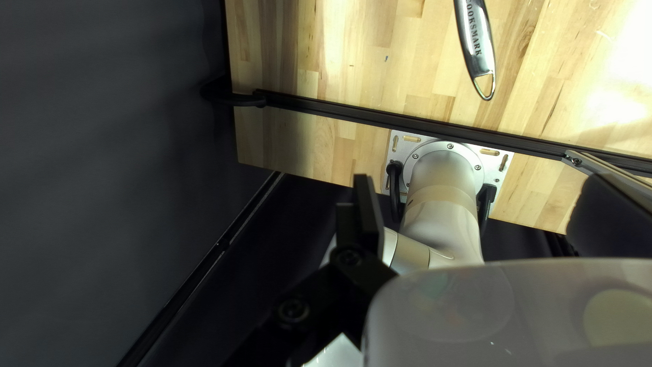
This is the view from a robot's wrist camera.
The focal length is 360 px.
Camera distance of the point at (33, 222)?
I'd estimate 16.2 inches.

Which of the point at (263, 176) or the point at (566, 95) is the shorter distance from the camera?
The point at (566, 95), I think.

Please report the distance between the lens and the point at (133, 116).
Approximately 20.6 inches.

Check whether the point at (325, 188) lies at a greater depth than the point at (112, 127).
Yes

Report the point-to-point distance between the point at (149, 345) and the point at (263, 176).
roughly 20.6 inches

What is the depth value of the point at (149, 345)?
Depth: 26.1 inches.

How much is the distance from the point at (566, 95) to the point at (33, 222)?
approx 26.7 inches

